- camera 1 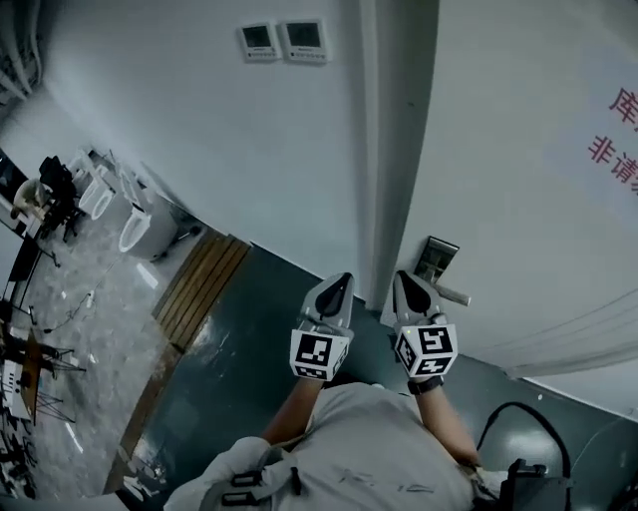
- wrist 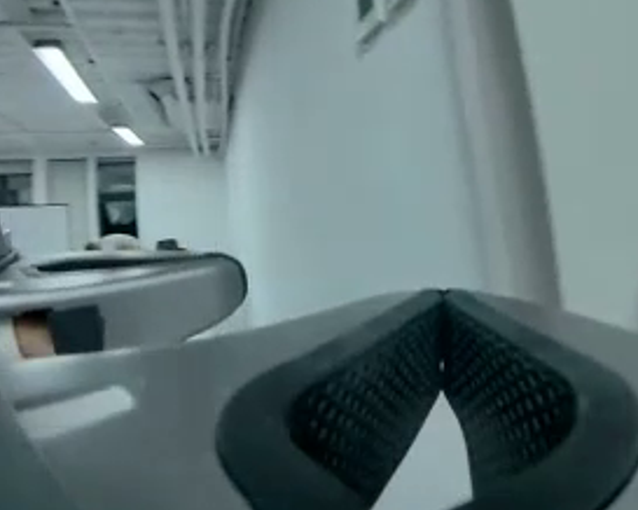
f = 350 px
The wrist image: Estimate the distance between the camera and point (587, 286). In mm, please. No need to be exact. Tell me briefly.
The camera's distance to point (587, 286) comes out to 157mm.
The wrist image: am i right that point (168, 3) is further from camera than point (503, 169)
yes
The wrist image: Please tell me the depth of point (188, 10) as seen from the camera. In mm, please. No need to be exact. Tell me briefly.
The depth at point (188, 10) is 1537mm.
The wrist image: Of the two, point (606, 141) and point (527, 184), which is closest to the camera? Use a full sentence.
Of point (527, 184) and point (606, 141), the one nearer the lens is point (606, 141).
